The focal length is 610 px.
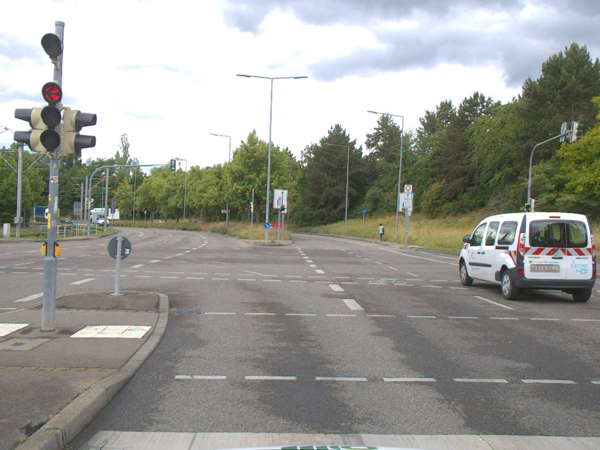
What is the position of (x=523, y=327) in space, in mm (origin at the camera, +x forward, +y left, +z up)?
(9252, -3408, -1498)

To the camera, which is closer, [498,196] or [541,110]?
[541,110]

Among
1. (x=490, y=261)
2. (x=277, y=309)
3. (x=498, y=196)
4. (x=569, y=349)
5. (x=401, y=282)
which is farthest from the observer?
(x=498, y=196)

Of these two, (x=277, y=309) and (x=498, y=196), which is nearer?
(x=277, y=309)

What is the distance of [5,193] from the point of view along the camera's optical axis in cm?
7649

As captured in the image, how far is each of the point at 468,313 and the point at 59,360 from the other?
6916 mm

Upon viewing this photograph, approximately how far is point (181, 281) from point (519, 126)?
50150mm

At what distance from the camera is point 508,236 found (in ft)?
42.8

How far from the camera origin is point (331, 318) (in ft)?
31.5

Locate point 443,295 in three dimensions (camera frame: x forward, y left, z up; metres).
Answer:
(13.09, -3.10, -1.45)

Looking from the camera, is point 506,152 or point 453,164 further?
point 453,164

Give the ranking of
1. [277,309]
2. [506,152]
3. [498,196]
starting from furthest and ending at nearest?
1. [498,196]
2. [506,152]
3. [277,309]

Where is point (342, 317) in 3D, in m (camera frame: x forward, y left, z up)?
(9.93, -0.70, -1.44)

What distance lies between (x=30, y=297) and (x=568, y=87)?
50192mm

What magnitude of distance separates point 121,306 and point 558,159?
54638 millimetres

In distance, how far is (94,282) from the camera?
14.5m

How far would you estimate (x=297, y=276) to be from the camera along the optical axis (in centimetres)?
1775

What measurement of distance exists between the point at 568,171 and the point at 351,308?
4468cm

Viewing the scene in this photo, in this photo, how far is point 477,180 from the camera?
7067cm

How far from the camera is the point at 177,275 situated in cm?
1734

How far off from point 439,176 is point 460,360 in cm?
6793

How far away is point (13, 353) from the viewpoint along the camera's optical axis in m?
6.70

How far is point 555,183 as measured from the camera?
4921 centimetres
